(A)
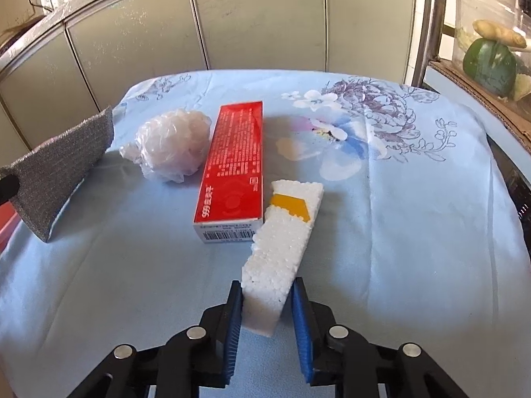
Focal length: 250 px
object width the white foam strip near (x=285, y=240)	0.03 m
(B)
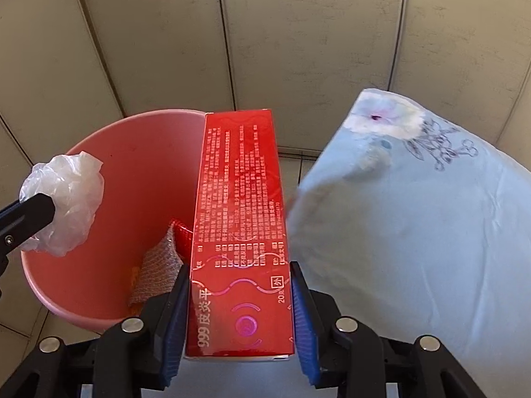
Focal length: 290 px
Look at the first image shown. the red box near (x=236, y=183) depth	0.15 m
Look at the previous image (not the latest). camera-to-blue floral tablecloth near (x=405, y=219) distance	0.15 m
